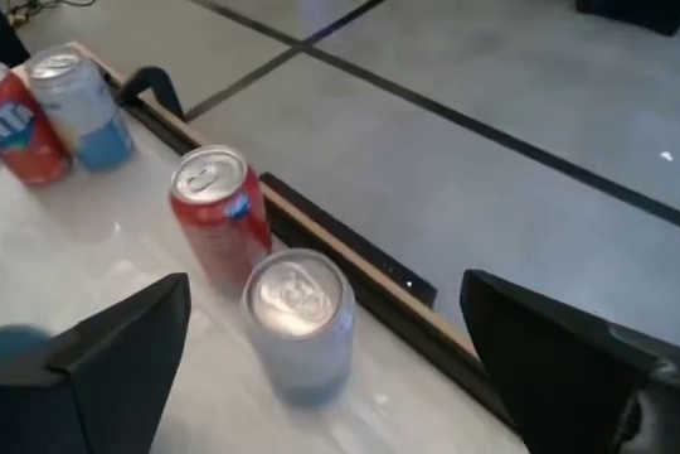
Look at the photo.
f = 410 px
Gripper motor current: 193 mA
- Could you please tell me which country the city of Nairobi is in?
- Nairobi is in Kenya.
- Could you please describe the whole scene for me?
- Several drink cans, some red and some pale silver or white, stand on a light-coloured surface with a dark and wooden edge. Two dark gripper fingers reach in from the lower left and right. Beyond the edge is a grey floor crossed by dark lines.
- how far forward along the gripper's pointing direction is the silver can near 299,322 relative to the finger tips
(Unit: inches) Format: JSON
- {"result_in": 4.0}
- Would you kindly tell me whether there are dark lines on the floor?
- Yes, dark lines cross the grey floor.
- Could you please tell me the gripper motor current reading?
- 193 mA
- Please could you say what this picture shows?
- It shows a robot gripper's view of drink cans standing on a pale surface near its edge, with a grey floor beyond.
